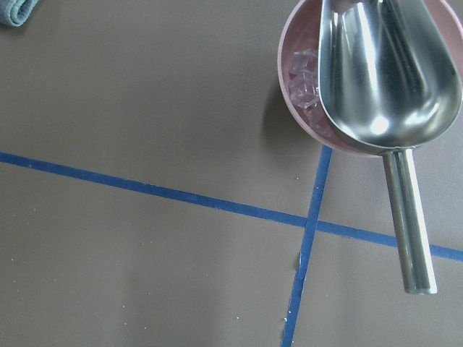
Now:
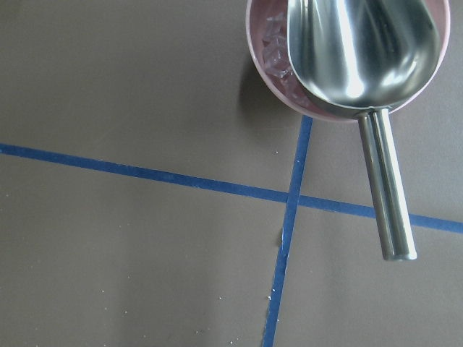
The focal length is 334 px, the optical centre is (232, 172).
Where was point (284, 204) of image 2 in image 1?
[303, 229]
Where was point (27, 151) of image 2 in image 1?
[56, 167]
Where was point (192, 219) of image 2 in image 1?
[212, 239]
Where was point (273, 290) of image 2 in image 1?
[289, 312]
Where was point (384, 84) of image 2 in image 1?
[407, 122]
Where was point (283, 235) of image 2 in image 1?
[301, 259]
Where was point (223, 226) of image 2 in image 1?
[242, 248]
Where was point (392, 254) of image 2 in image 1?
[414, 287]
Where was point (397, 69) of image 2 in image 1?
[420, 109]
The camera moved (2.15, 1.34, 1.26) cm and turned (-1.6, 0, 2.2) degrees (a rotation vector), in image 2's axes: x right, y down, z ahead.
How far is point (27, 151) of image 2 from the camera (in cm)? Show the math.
Match in image 1: (56, 167)
Lens distortion: small
With the camera's turn undone = (56, 167) rotated by (1.6, 0, -2.2) degrees = (56, 164)
Parallax in x = 56 - 27 = 29 px
Pixels from centre = 56 - 232 = -176 px
Depth = (focal length * move right - pixels from centre * move ahead) / parallax = (334 * 2.15 - (-176) * 1.26) / 29 = (718.1 - (-221.76)) / 29 = 939.86 / 29 = 32.4 cm
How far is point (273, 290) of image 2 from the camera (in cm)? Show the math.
Match in image 1: (289, 312)
Lens distortion: small
With the camera's turn undone = (289, 312) rotated by (1.6, 0, -2.2) degrees = (293, 299)
Parallax in x = 293 - 273 = 20 px
Pixels from centre = 293 - 232 = 61 px
Depth = (focal length * move right - pixels from centre * move ahead) / parallax = (334 * 2.15 - 61 * 1.26) / 20 = (718.1 - 76.86) / 20 = 641.24 / 20 = 32.1 cm
